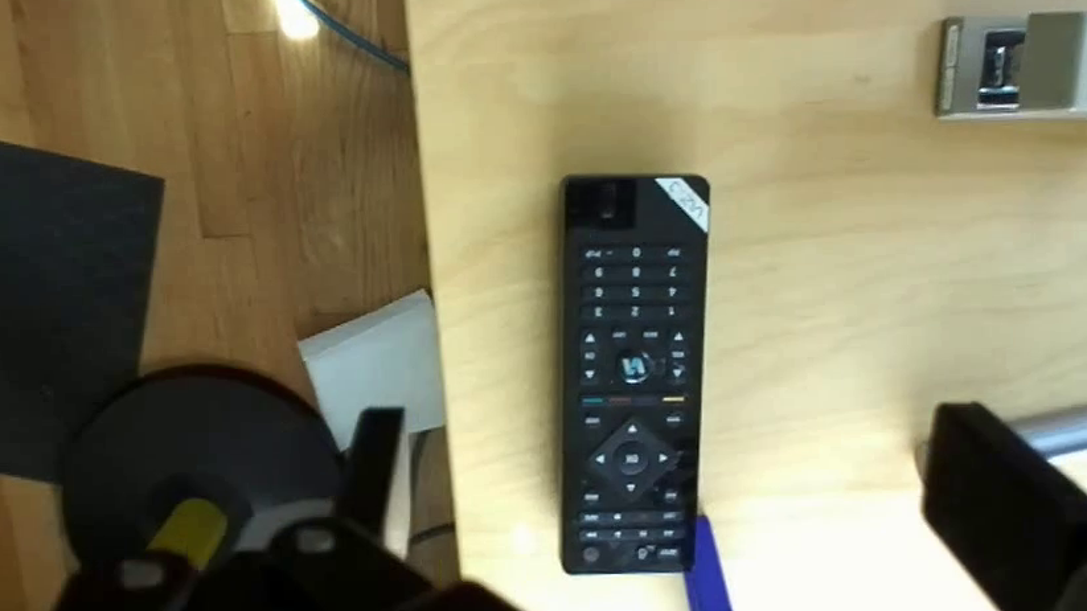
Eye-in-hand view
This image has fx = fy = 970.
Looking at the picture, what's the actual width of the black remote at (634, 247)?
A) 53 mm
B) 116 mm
A
